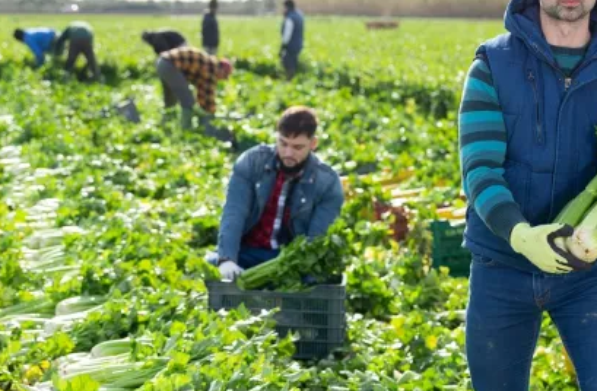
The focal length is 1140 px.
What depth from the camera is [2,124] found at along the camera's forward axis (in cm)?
1402

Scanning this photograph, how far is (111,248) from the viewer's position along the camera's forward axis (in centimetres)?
733

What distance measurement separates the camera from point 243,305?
547 centimetres

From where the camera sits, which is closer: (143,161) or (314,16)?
(143,161)

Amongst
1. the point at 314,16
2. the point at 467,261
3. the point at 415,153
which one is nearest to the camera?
the point at 467,261

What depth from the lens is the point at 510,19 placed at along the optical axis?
3434 mm

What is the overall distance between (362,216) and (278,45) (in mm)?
24839

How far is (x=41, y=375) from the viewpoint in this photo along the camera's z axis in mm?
5699

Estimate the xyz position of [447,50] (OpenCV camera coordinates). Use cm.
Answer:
(385, -375, 2961)

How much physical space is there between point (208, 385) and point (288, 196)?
6.82 ft

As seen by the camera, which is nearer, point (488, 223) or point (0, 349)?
point (488, 223)

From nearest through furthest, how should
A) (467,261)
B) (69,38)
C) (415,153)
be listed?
(467,261)
(415,153)
(69,38)

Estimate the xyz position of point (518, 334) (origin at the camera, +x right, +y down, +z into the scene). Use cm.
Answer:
(69, 43, 352)

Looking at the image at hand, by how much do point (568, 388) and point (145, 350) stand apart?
2.05 m

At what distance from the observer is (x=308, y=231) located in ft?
21.0

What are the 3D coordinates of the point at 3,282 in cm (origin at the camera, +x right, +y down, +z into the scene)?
(-188, 56, 740)

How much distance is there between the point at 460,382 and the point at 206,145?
25.6 ft

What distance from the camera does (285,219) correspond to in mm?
6454

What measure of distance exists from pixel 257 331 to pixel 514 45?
2.31 meters

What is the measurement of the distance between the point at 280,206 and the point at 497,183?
3.16 m

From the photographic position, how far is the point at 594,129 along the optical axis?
346 centimetres

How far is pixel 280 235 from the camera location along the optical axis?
650 centimetres
